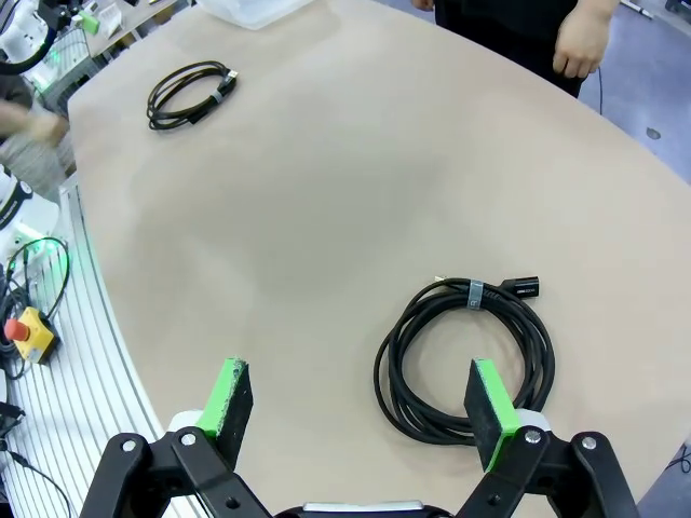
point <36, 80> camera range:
1.19 m.
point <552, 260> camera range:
0.32 m.
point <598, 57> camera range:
0.51 m.
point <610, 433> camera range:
0.25 m.
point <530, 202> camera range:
0.35 m.
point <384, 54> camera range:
0.50 m.
